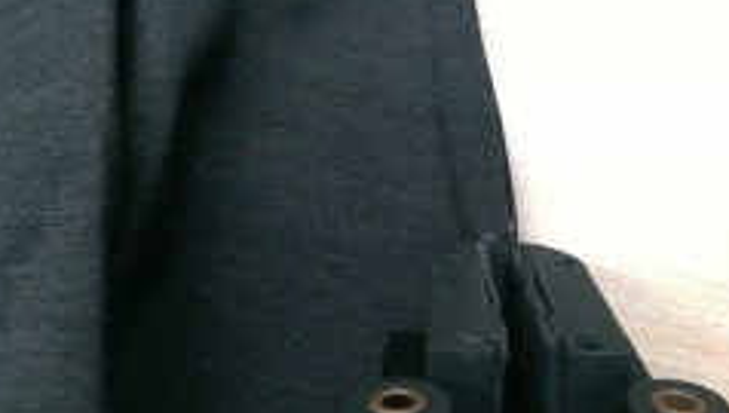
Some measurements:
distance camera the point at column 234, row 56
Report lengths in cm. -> ~16.3 centimetres.
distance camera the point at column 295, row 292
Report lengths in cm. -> ~13.1 centimetres.
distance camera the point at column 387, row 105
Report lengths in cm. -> ~15.2 centimetres.
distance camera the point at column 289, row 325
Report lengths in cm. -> ~12.8 centimetres.
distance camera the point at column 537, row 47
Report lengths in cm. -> ~15.3 centimetres.
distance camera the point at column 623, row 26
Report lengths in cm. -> ~15.4 centimetres.
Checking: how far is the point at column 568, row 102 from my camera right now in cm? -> ~14.9 centimetres.
